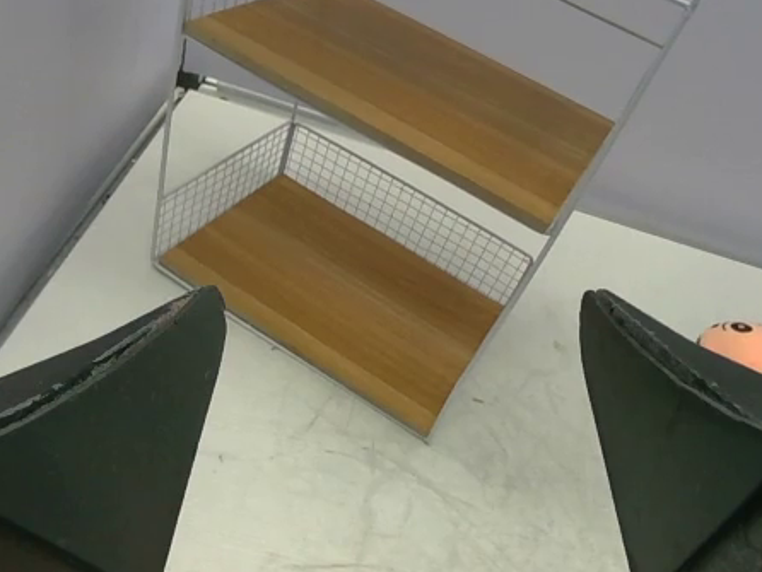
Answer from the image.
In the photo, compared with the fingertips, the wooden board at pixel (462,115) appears higher.
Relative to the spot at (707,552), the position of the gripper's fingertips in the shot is higher.
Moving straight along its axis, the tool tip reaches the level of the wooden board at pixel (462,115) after 28.4 centimeters.
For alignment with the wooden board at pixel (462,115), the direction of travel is right.
